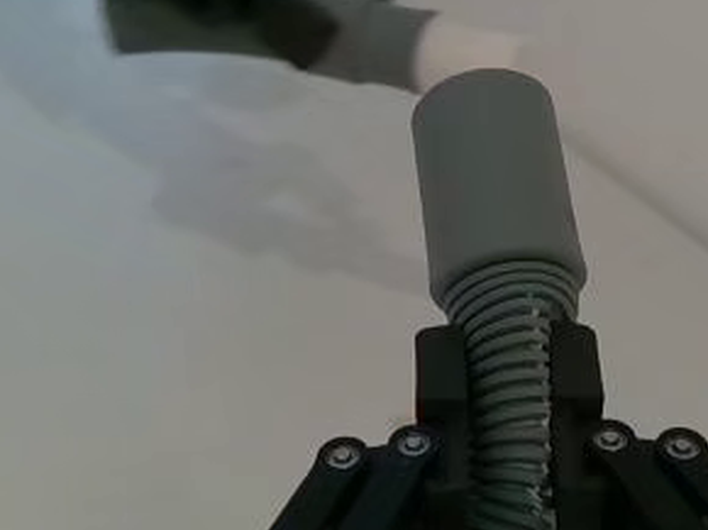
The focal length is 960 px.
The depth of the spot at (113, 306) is 421 mm.
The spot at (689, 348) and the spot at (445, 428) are 314 mm apart.
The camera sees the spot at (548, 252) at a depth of 169 mm.
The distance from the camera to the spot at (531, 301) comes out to 166 mm.
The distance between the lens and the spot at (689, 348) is 436 mm.
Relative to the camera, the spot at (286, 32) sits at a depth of 284 mm.
